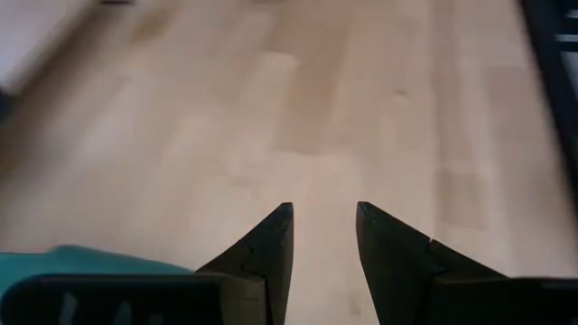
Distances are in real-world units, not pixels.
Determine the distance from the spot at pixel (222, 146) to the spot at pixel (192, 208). 0.062 metres
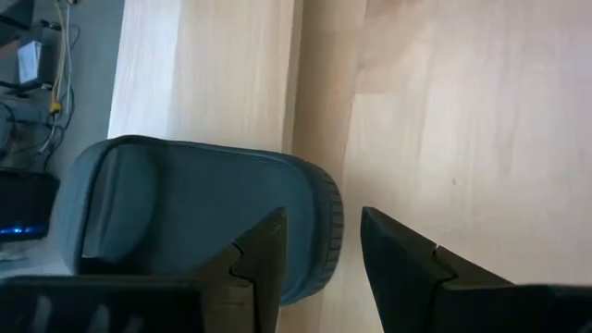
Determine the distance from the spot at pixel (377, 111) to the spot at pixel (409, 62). 0.035 metres
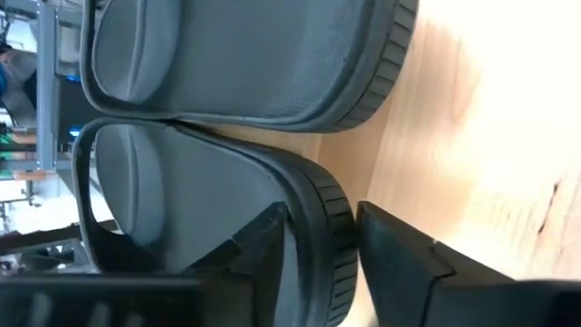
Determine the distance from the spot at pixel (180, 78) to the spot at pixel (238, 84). 0.056 metres
